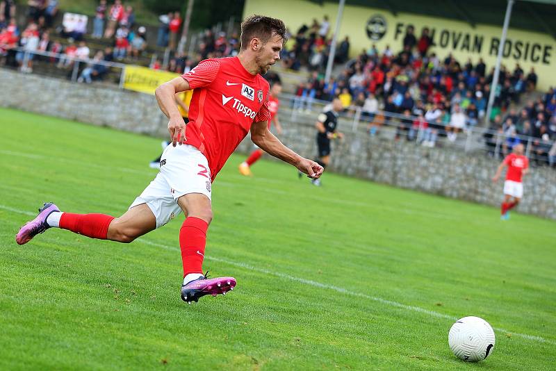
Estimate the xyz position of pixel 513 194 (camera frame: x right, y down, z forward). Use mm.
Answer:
(6608, 263, 23750)

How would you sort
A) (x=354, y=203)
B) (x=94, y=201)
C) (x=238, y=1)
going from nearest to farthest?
(x=94, y=201), (x=354, y=203), (x=238, y=1)

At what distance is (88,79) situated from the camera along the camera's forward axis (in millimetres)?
33781

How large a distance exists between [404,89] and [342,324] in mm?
26743

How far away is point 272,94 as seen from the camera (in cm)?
2173

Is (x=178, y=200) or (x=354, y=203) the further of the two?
(x=354, y=203)

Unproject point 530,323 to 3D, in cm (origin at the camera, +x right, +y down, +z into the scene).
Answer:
(240, 131, 805)

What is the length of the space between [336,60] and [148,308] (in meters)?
32.8

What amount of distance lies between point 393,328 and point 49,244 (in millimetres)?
3265

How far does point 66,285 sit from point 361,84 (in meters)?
28.8

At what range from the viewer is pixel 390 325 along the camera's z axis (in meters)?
6.79

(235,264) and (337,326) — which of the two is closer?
(337,326)

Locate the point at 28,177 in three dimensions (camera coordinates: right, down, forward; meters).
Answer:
(-3.78, -0.12, 12.85)

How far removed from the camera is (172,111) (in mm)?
5773

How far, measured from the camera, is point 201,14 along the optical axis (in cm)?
4172

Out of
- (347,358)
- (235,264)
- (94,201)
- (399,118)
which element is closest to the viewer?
(347,358)

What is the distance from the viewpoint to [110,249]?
324 inches

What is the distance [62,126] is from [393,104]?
12129 millimetres

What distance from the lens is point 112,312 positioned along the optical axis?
5.46 m

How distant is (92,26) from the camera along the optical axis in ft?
142

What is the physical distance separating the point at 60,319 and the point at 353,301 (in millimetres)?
3220

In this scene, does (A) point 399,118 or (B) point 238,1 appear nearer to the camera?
(A) point 399,118

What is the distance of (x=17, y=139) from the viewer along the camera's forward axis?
62.7 feet
